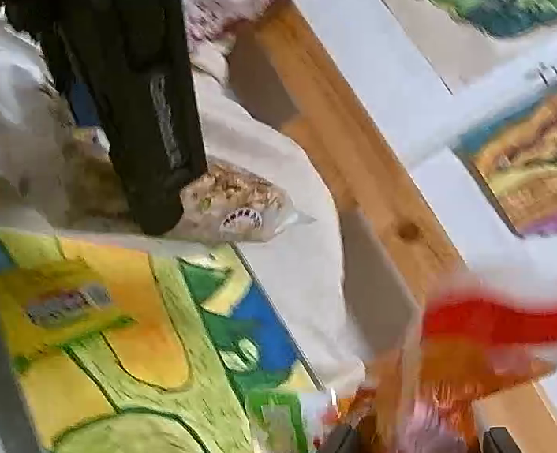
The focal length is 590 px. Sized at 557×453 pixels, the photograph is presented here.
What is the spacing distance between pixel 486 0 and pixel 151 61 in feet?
2.065

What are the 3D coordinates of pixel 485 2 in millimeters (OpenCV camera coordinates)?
(232, -275, 642)

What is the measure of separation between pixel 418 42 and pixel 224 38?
226mm

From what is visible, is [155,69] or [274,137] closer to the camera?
[155,69]

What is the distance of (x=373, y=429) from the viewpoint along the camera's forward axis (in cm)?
13.1

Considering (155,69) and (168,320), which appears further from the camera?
(168,320)

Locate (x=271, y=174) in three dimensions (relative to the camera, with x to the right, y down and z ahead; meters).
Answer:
(-0.007, -0.046, 0.530)

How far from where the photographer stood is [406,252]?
1.747ft

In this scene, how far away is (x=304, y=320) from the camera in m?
0.493

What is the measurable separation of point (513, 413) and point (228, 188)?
33.7 centimetres

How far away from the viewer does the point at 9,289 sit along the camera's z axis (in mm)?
294

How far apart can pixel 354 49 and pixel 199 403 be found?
483 mm

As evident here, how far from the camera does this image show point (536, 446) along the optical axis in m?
0.434

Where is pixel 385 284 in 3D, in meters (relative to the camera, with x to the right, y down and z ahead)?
(0.098, 0.053, 0.537)

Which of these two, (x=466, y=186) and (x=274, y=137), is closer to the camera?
(x=274, y=137)

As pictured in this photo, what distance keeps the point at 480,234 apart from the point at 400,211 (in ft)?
0.317

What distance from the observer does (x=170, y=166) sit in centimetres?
15.5

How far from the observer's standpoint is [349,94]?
1.990ft

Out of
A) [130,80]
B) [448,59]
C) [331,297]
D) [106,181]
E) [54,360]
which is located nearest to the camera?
[130,80]

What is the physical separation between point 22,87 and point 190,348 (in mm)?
208

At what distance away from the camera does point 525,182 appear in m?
0.567

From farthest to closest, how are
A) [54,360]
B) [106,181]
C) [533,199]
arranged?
[533,199] → [54,360] → [106,181]

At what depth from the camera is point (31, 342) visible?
0.279 metres
